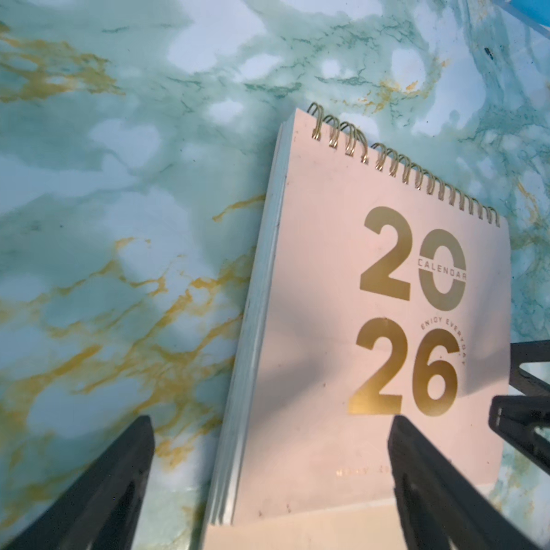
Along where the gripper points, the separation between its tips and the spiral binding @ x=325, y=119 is 9.0 cm.
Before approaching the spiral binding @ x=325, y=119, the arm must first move 2.7 cm right and 7.8 cm up.
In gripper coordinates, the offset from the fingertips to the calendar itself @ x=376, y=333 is 4.8 cm right, 0.2 cm up and 4.2 cm forward.
